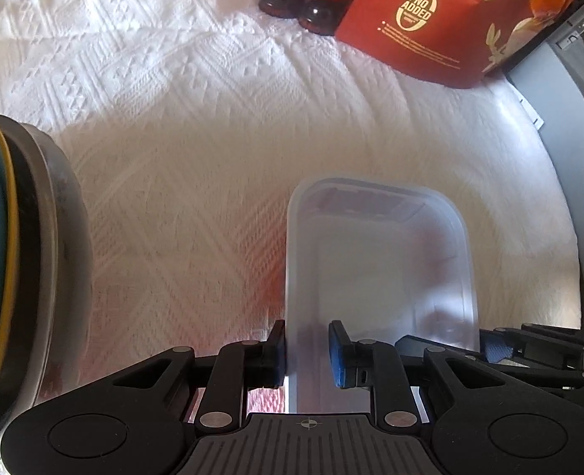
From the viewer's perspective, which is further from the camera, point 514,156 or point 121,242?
point 514,156

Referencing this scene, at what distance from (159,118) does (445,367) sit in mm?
209

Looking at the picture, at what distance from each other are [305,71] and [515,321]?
0.280 metres

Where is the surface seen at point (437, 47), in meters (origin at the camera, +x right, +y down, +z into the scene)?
(0.134, -0.183, 0.234)

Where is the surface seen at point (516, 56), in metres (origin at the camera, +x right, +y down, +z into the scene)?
(0.293, -0.248, 0.283)

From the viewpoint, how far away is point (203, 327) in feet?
0.512

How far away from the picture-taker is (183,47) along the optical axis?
0.685 ft

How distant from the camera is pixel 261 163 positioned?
0.643 ft

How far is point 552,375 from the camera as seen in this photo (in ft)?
0.297

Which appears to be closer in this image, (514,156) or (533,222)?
(533,222)

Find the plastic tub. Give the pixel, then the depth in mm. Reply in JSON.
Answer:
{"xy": [382, 264], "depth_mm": 179}

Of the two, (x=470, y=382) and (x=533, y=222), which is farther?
(x=533, y=222)

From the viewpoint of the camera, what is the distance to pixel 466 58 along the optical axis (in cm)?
24.3

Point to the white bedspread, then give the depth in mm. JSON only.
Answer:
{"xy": [190, 152], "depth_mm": 185}

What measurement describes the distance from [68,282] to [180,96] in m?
0.153

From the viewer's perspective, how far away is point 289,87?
0.224 metres

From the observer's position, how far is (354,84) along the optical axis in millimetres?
243

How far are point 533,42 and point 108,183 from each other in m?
0.479

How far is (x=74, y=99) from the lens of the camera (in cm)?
17.3
